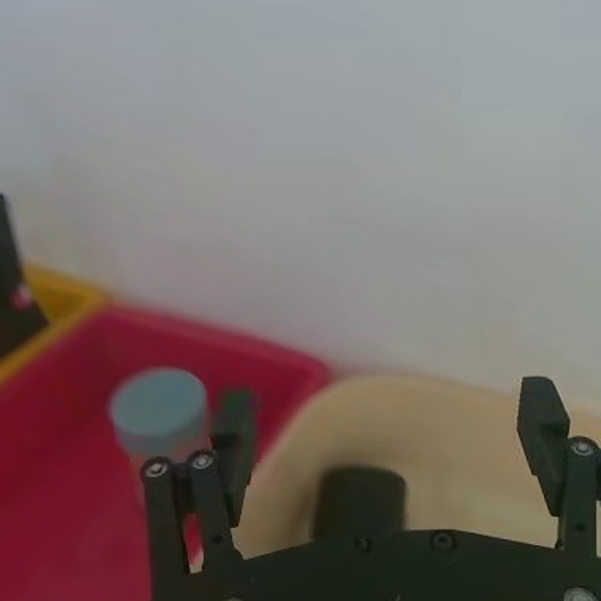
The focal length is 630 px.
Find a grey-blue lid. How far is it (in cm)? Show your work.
Pixel: (159, 407)
Edge pixels: (115, 426), (206, 396)
Size in the image = √((206 − 115)² + (426 − 396)²) = 96 px
Physical size ≈ 4.8 cm
Depth = focal length × physical size ÷ size in the image = 630 × 4.8 ÷ 96 = 31.5 cm
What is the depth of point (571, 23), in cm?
24.8
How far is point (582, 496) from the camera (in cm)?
13.8
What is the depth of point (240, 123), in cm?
34.2
